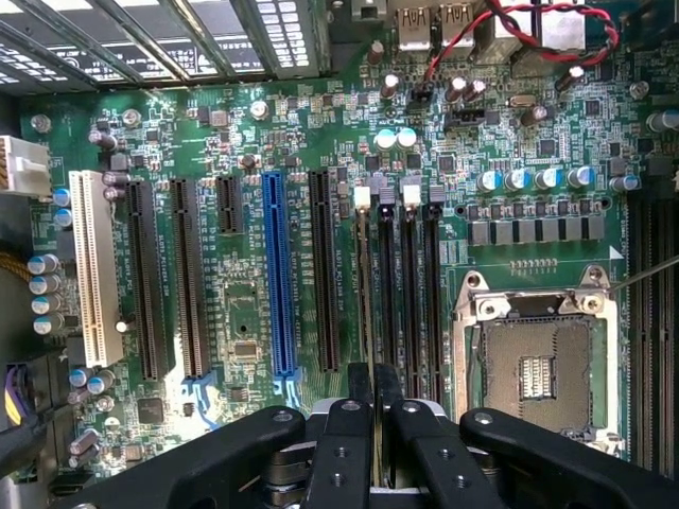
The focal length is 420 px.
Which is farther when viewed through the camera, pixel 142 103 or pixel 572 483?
pixel 142 103

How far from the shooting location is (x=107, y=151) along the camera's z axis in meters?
0.191

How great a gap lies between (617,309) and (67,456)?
0.268 m

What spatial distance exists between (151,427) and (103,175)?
120 mm

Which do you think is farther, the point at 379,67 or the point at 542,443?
the point at 379,67

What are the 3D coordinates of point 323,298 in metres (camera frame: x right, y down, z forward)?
(-0.007, 0.018, 0.188)

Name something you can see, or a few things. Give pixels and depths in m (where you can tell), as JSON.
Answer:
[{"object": "thin dark-green ram stick", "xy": [366, 308]}, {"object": "green motherboard", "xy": [245, 308], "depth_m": 0.196}]

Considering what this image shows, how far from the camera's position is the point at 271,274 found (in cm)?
18.6

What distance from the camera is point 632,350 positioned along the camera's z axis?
19.4 centimetres

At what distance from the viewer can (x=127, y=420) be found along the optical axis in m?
0.199

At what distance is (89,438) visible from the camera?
0.642ft

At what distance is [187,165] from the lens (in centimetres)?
19.2

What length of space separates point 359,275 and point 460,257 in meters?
0.048

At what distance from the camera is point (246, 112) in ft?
0.624

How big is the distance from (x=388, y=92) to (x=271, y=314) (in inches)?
4.37

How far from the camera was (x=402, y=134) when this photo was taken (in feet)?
0.594

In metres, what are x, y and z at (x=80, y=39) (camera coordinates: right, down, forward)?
(-0.091, -0.077, 0.145)

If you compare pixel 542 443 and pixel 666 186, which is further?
pixel 666 186
